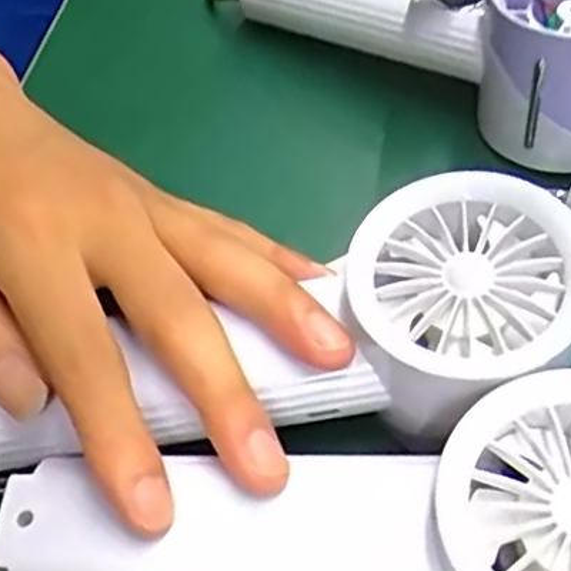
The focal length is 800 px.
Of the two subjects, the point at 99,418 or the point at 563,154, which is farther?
the point at 563,154

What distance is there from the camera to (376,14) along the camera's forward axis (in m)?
0.31

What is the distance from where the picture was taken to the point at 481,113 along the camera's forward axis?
0.31 m

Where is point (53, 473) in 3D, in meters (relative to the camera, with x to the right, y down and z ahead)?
(-0.061, 0.050, 0.215)

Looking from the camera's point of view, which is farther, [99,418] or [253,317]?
[253,317]

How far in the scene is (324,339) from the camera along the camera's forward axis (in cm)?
20.6

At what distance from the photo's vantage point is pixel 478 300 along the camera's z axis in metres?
0.21

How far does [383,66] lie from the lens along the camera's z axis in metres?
0.33

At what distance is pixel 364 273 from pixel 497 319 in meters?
0.04

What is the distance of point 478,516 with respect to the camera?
18.0 centimetres

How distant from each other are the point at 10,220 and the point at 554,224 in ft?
0.47

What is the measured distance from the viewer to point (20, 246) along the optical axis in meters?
0.21

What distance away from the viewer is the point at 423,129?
12.71 inches

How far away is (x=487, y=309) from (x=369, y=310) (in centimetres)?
3.1

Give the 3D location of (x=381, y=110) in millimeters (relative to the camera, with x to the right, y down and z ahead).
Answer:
(39, -71, 324)

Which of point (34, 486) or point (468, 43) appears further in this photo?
point (468, 43)

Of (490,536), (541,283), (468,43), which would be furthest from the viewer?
(468,43)

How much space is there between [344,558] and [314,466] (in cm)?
2.7

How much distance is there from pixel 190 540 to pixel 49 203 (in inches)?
3.88

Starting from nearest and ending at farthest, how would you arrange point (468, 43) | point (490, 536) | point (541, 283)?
point (490, 536) → point (541, 283) → point (468, 43)

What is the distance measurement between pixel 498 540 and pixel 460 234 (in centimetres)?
8.0

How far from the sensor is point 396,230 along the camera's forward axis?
0.22 m

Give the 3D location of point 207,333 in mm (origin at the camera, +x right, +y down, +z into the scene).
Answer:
(-20, 12, 210)
